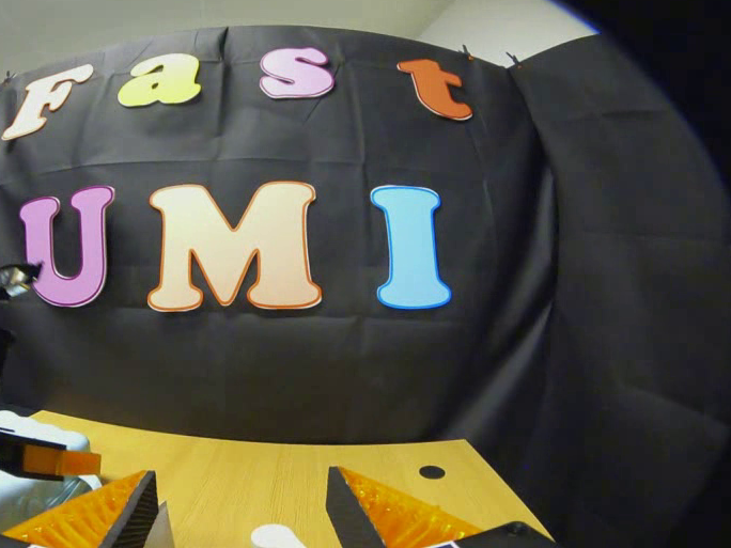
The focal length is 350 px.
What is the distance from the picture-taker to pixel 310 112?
80.1 cm

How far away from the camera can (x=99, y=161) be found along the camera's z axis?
2.085 feet

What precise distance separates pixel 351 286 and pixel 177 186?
467 mm

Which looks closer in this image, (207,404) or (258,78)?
(207,404)

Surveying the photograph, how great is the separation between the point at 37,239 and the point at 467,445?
47.56 inches

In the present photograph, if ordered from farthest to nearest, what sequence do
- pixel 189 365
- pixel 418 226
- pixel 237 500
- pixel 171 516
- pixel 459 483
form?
pixel 418 226, pixel 189 365, pixel 459 483, pixel 237 500, pixel 171 516

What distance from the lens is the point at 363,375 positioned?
693 millimetres

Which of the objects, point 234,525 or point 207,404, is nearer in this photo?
point 234,525

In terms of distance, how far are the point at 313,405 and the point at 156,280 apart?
45.9 cm

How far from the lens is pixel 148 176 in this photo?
2.176ft

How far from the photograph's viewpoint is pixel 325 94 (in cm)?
81.5

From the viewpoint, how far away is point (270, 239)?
2.269 feet

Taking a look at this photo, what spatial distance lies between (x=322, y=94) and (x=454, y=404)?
94.2 cm

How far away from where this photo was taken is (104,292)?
578 mm

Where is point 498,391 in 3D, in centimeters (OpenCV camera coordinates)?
(35.8, 30.3, 77.3)

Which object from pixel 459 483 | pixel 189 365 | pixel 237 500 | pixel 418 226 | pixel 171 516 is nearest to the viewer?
pixel 171 516

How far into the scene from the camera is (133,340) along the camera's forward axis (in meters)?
0.587

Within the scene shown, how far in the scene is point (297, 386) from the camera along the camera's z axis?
662mm

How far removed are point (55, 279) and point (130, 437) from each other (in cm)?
47.3

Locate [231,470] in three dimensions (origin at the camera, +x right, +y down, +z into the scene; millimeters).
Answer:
(-228, 423, 505)

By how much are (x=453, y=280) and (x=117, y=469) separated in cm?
83.9

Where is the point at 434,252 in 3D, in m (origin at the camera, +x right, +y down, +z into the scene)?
(0.158, -0.057, 0.762)

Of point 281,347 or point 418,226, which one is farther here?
point 418,226
